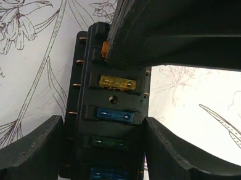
Check the distance from my fingertips to the black fuse box @ (112, 128).
Answer: 2.2 cm
